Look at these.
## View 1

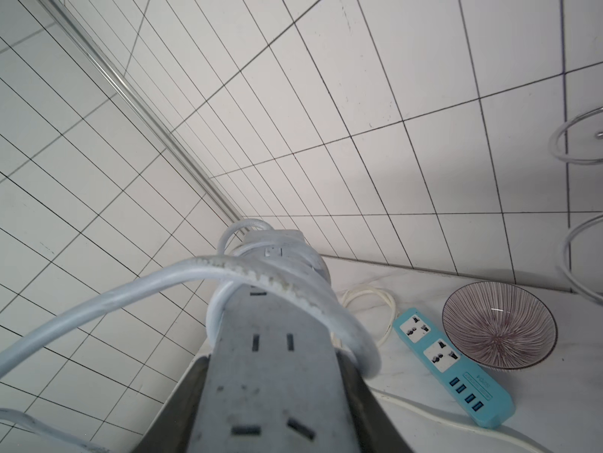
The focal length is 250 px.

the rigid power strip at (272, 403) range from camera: 7.3 cm
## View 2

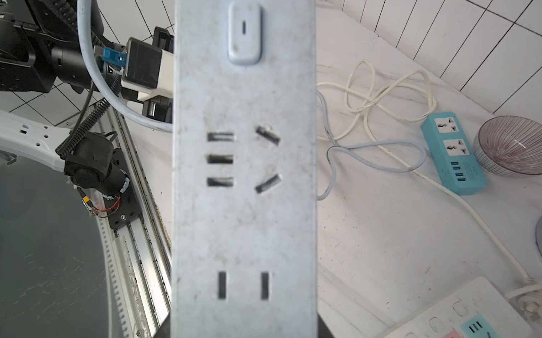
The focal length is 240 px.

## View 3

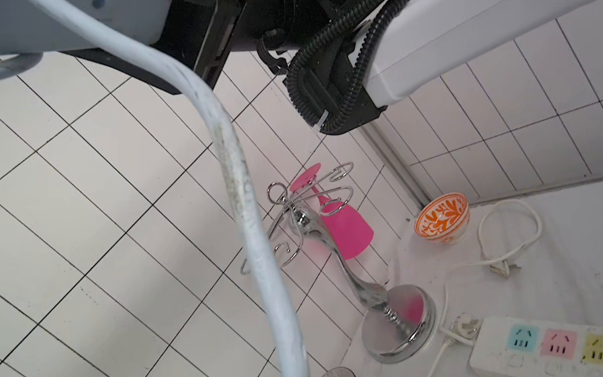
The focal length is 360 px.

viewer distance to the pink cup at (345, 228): 66.3 cm
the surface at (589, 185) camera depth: 58.5 cm
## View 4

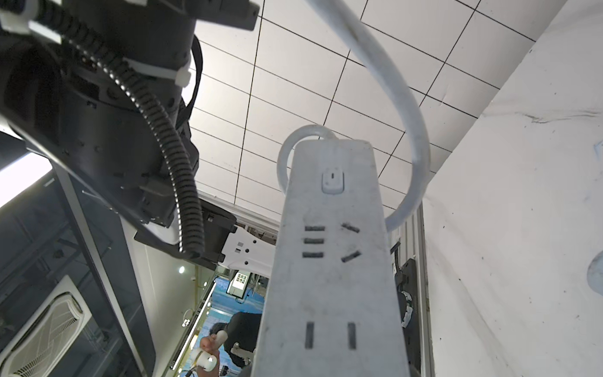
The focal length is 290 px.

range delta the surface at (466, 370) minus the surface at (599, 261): 12.5 cm
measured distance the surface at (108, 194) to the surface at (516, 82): 53.1 cm
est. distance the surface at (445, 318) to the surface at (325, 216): 37.1 cm
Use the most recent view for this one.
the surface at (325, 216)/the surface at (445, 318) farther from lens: the surface at (445, 318)
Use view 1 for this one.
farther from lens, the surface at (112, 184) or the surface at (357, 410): the surface at (112, 184)
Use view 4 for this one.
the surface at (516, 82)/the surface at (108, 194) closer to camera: the surface at (108, 194)
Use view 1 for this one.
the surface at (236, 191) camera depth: 70.8 cm
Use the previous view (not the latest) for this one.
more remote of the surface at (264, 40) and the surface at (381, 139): the surface at (381, 139)
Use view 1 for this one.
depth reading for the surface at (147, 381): 65.7 cm
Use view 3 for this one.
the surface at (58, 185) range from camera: 51.5 cm
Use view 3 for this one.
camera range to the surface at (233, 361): 60.5 cm
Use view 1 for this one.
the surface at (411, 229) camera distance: 46.7 cm
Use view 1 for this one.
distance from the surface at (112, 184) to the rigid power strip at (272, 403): 71.5 cm
